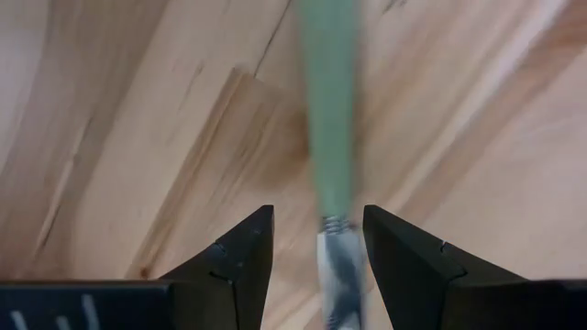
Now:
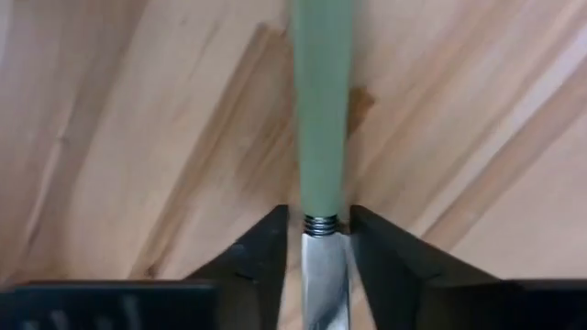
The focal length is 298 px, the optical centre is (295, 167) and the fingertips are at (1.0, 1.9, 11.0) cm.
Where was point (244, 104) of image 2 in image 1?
[223, 130]
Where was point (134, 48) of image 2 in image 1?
[134, 87]
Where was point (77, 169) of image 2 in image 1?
[85, 182]
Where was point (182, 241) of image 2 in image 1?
[172, 245]
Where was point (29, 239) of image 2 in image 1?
[41, 244]
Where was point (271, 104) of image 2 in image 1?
[244, 129]
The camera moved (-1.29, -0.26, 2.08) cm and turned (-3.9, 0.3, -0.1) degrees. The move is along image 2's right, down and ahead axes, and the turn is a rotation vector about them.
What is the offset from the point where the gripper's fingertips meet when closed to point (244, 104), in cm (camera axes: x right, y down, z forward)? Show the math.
In image 1: (223, 130)
Lens distortion: small
With the camera's turn undone = (223, 130) rotated by (3.9, -0.3, 0.1) degrees = (221, 109)
Shift in x = 221 - 244 = -23 px
Pixels from centre = 221 - 295 = -74 px
Depth = (focal length * move right - pixels from centre * move ahead) / shift = (298 * (-1.29) - (-74) * 2.08) / (-23) = (-384.42 - (-153.92)) / (-23) = -230.5 / (-23) = 10.0 cm
Right of the camera = (x - centre x) * depth / focal length = (244 - 295) * 10.0 / 298 = -1.7 cm
Down from the camera = (y - centre y) * depth / focal length = (104 - 167) * 10.0 / 298 = -2.1 cm
Offset = (right, down, depth) - fingertips = (-1.7, -2.1, 10.0) - (1.0, 1.9, 11.0) = (-2.7, -4.0, -1.0) cm
Between the fingers? no
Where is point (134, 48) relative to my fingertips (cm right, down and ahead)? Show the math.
In image 1: (134, 87)
Lens distortion: small, but the point shifts too little to triangulate reliably
Depth ≈ 9.2 cm
Right of the camera = (x - centre x) * depth / focal length = (134 - 295) * 9.2 / 298 = -5.0 cm
Down from the camera = (y - centre y) * depth / focal length = (48 - 167) * 9.2 / 298 = -3.7 cm
Offset = (right, down, depth) - fingertips = (-5.0, -3.7, 9.2) - (1.0, 1.9, 11.0) = (-6.0, -5.6, -1.8) cm
Between the fingers? no
